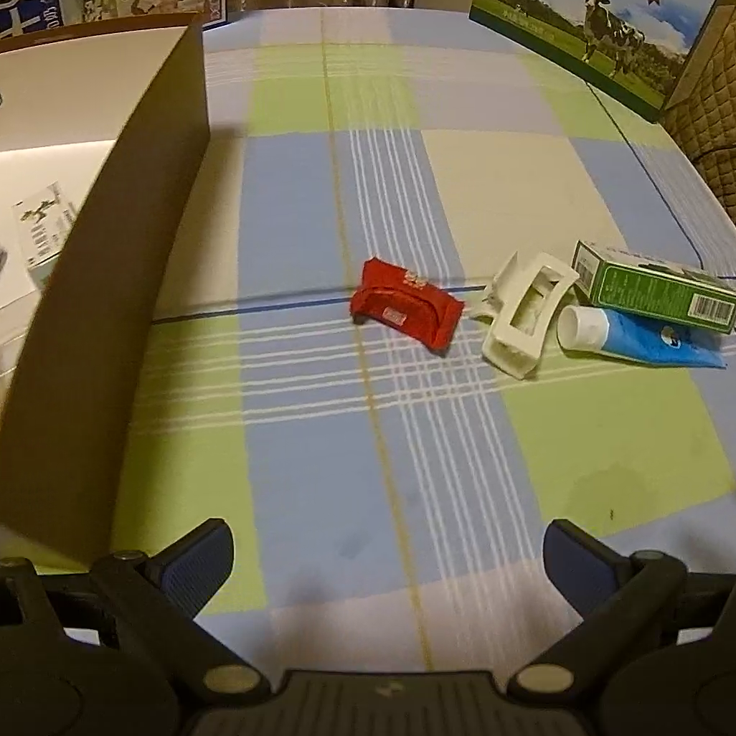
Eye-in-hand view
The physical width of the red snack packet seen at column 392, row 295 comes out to 3.3 centimeters.
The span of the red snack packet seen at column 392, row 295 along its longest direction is 6.1 centimeters.
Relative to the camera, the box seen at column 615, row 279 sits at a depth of 30.1 centimeters.
